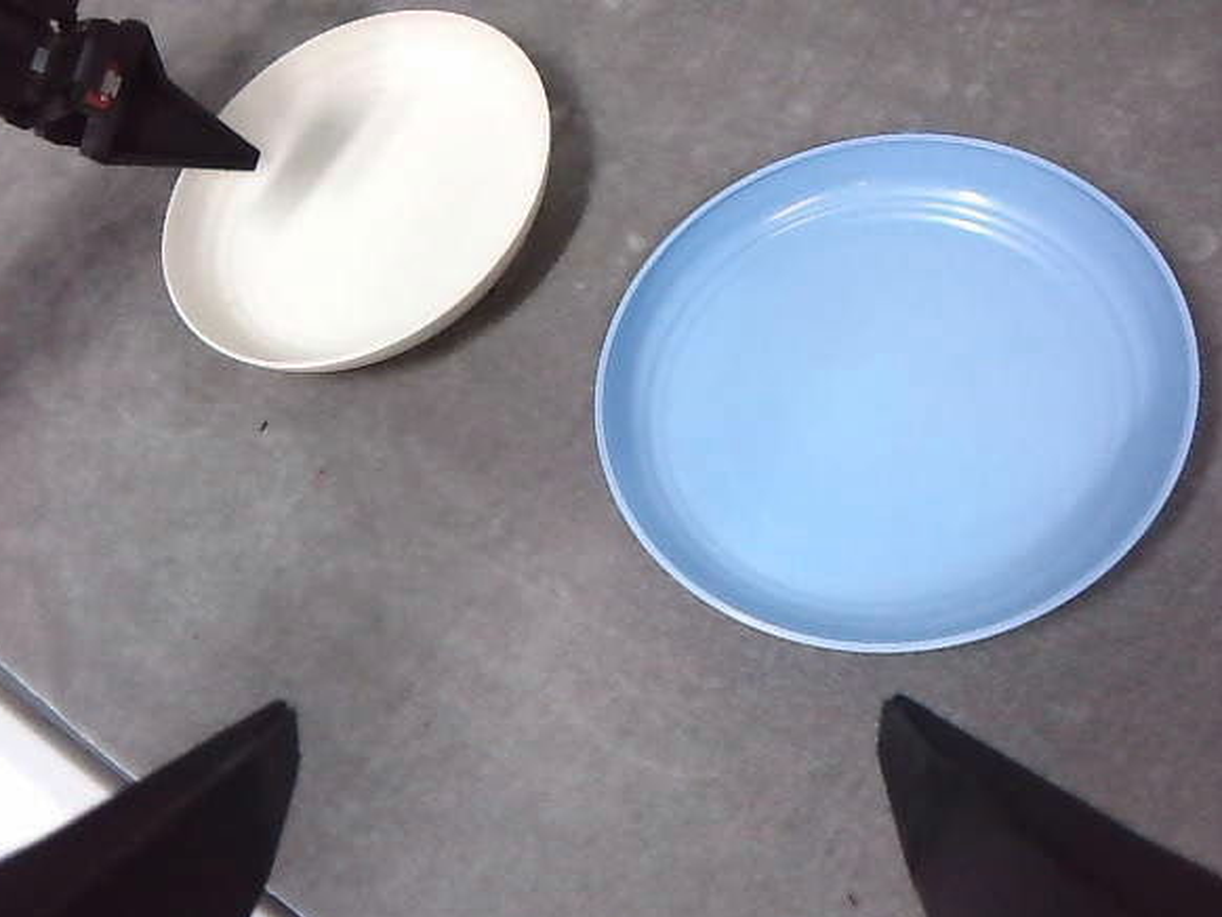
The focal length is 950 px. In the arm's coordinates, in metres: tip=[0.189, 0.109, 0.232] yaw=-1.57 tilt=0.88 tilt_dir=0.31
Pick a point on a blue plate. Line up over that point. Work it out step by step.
Blue plate: pixel (897, 390)
Spot straight below the gripper: (809, 874)
Error right in the image: about 0.048 m
Error up in the image: about 0.163 m
Image right, in the arm's axes = (cos(yaw), sin(yaw)) = (cos(-1.57), sin(-1.57)) = (0.001, -1.000)
Image up, in the arm's axes = (-sin(yaw), cos(yaw)) = (1.000, 0.001)
Move = error right * image right + error up * image up = 0.048 * (0.001, -1.000) + 0.163 * (1.000, 0.001) = (0.163, -0.048) m
Target = tip + move = (0.189, 0.109) + (0.163, -0.048) = (0.352, 0.061) m
Length of the move = sqrt(0.163^2 + (-0.048)^2) = 0.170 m
Already lined up (within 0.02 m)? 0.170 >= 0.02, so no
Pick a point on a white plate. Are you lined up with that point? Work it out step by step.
White plate: pixel (388, 205)
Spot straight below the gripper: (809, 874)
Error right in the image: about -0.170 m
Error up in the image: about 0.301 m
Image right, in the arm's axes = (cos(yaw), sin(yaw)) = (cos(-1.57), sin(-1.57)) = (0.001, -1.000)
Image up, in the arm's axes = (-sin(yaw), cos(yaw)) = (1.000, 0.001)
Move = error right * image right + error up * image up = -0.170 * (0.001, -1.000) + 0.301 * (1.000, 0.001) = (0.301, 0.170) m
Target = tip + move = (0.189, 0.109) + (0.301, 0.170) = (0.490, 0.279) m
Length of the move = sqrt(0.301^2 + 0.170^2) = 0.346 m
Lined up (within 0.02 m)? 0.346 >= 0.02, so no
